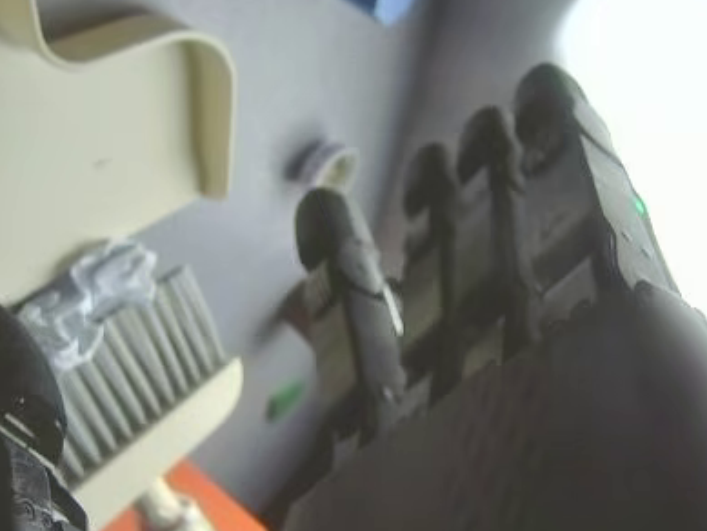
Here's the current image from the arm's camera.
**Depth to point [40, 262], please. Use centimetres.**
24

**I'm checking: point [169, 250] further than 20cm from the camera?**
yes

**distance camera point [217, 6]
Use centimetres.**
25

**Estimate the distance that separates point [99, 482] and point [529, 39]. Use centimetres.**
34

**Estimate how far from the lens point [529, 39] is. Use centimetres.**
36

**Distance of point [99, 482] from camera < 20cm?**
no

